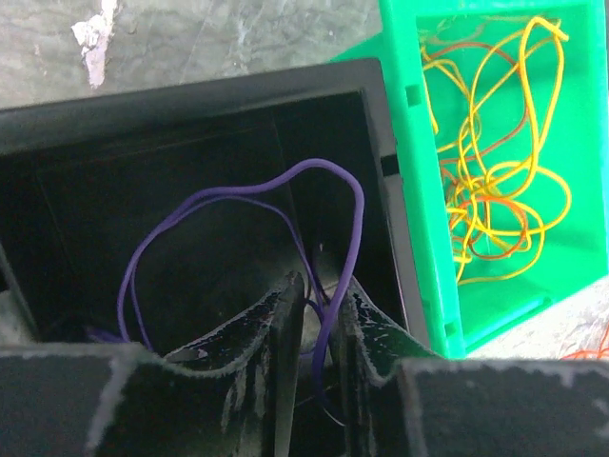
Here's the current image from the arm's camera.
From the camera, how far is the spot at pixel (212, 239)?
19 centimetres
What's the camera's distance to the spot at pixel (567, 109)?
19 centimetres
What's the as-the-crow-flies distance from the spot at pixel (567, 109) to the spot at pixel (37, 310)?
23 centimetres
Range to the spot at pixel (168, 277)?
19 centimetres
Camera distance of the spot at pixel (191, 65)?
18 centimetres
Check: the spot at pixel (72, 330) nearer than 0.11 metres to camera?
nope
